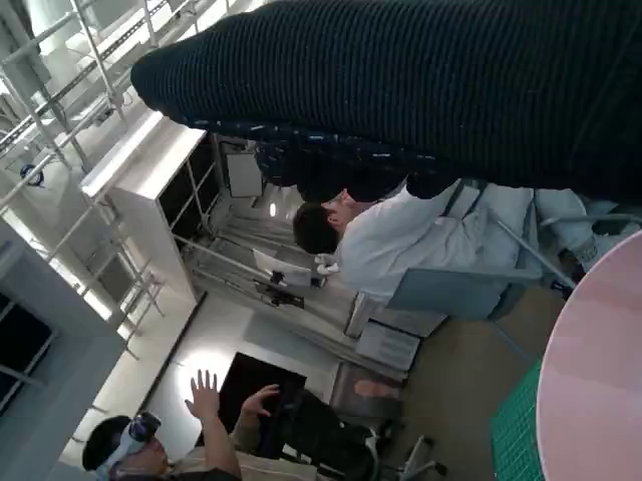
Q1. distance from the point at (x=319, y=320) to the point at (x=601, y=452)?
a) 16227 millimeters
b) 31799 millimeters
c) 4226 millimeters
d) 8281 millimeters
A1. c

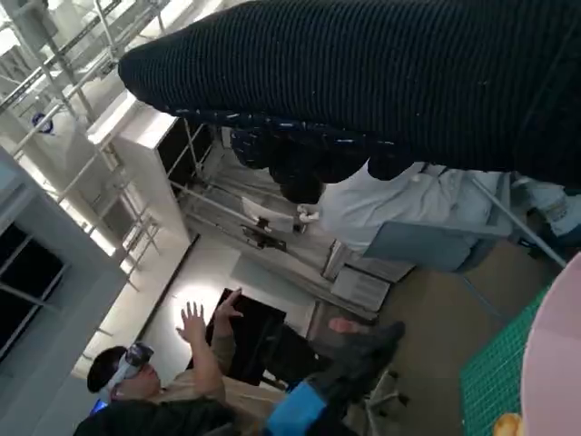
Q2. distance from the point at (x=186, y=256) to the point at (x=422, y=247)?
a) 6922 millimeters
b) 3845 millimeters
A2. b

